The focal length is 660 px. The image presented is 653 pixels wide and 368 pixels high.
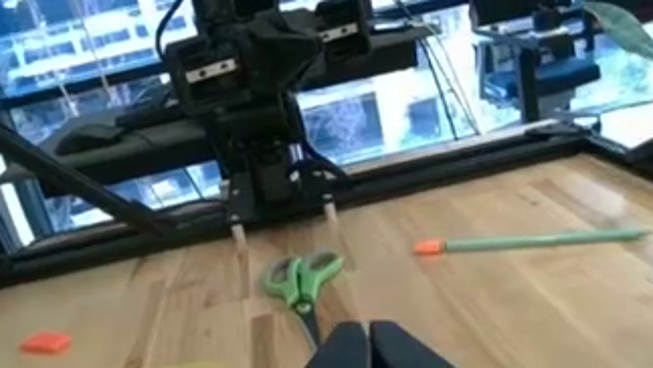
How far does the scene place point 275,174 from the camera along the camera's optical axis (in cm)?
74.8

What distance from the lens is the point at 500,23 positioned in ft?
7.84

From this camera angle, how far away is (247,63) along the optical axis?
1.878 ft

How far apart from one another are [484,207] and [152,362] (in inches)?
14.92

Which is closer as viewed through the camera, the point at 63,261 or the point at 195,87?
the point at 195,87

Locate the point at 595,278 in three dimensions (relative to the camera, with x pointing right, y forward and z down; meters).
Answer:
(0.208, 0.507, 0.073)

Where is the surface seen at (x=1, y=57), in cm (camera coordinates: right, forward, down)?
(-128.5, 260.1, -49.5)

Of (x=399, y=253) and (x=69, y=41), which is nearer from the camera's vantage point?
(x=399, y=253)

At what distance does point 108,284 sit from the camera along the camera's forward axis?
71.0 cm

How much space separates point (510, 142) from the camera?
0.86 meters

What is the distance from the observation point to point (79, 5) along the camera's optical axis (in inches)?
102.66

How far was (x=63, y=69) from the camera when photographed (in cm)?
264.3

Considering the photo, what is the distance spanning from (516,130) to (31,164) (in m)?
0.61

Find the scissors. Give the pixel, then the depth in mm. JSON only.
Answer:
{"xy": [300, 282], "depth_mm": 597}

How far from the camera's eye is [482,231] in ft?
2.10

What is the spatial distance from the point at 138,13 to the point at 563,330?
249.2cm

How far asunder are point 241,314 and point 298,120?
23.8 cm
